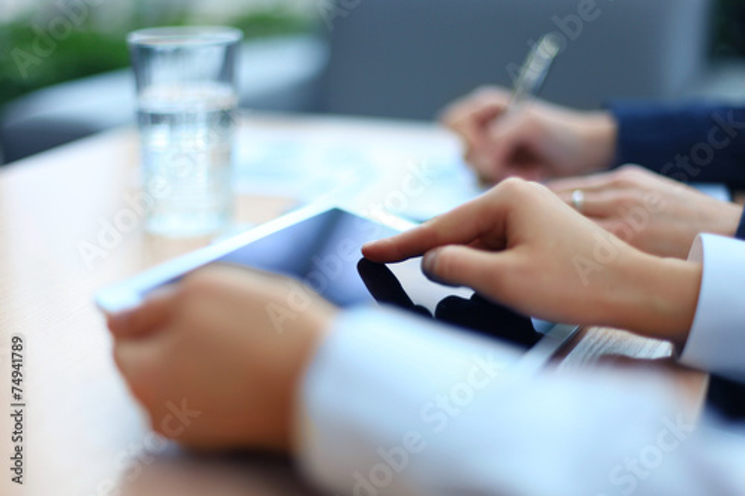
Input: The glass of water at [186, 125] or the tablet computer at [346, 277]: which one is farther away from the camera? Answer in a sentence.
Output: Between the glass of water at [186, 125] and the tablet computer at [346, 277], the object deeper in the scene is the glass of water.
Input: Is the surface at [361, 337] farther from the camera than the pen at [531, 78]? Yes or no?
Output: no
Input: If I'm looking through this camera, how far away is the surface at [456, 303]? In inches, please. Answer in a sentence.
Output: The estimated depth of the surface at [456, 303] from the camera is 23 inches.
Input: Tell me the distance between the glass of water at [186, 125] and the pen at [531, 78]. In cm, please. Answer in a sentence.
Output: From the glass of water at [186, 125] to the pen at [531, 78] it is 34 centimetres.
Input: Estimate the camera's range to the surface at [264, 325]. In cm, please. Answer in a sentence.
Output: From where the picture was taken, the surface at [264, 325] is about 51 centimetres away.
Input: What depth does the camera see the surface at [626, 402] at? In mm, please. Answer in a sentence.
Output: Looking through the camera, the surface at [626, 402] is about 503 millimetres away.
